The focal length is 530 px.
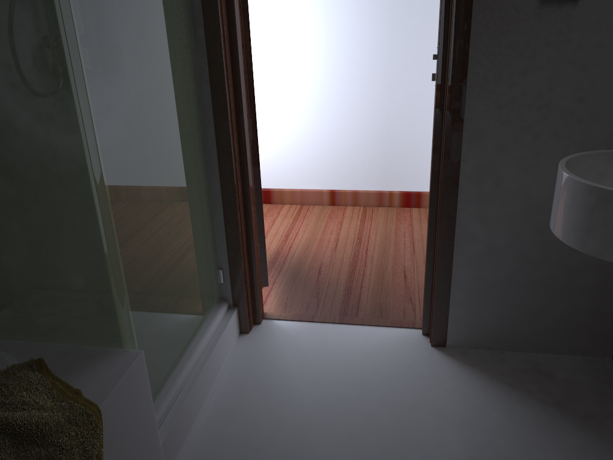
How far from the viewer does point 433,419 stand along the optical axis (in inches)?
68.5

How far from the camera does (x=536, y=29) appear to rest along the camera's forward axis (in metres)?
1.62

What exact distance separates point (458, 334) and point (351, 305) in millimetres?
519

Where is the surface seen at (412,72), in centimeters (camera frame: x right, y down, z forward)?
(65, -96, 323)

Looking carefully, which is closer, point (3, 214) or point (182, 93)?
point (3, 214)

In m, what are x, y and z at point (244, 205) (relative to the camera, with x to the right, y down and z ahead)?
(-0.24, -0.10, 2.10)

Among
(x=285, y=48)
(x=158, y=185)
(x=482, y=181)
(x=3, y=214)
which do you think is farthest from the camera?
(x=285, y=48)

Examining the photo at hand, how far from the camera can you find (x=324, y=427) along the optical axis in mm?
1727

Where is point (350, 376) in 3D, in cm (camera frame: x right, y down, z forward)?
(16, 54, 196)

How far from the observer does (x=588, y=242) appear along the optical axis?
1.24m

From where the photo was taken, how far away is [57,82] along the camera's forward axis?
3.78 feet

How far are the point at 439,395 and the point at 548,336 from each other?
1.68 ft

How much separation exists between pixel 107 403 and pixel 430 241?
4.19 feet

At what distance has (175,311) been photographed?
172 centimetres

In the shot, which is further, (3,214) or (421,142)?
(421,142)

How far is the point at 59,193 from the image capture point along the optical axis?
1259 millimetres

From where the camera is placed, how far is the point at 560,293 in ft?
6.35

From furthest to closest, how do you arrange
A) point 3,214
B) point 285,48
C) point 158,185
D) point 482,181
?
point 285,48, point 482,181, point 158,185, point 3,214

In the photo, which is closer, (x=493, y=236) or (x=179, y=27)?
(x=179, y=27)

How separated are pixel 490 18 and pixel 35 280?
1506 mm

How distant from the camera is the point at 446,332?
6.81ft

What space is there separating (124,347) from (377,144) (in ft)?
7.86

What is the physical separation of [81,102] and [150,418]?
0.84m
